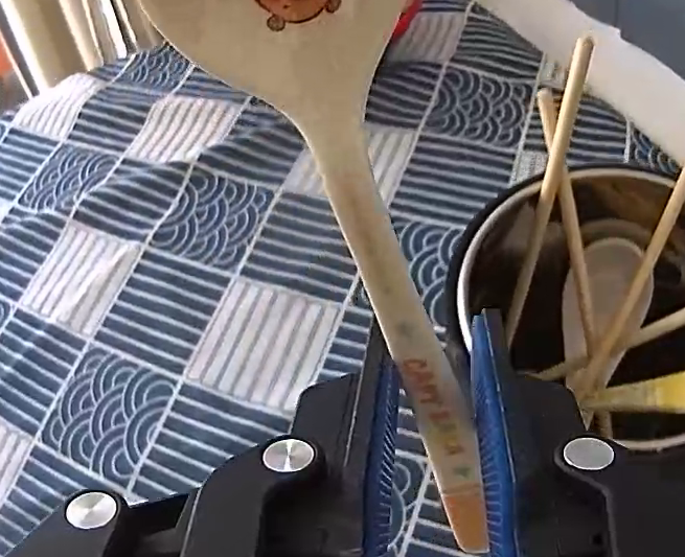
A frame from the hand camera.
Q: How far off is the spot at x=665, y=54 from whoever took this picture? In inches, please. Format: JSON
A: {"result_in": 17.3}
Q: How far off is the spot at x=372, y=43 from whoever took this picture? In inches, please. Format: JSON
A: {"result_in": 3.6}
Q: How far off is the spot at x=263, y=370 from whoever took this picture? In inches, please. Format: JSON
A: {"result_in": 14.2}
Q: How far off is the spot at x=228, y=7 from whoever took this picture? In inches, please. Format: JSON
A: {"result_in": 3.4}
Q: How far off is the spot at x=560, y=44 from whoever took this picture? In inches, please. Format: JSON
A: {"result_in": 21.2}
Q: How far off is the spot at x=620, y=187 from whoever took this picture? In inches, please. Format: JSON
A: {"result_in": 7.9}
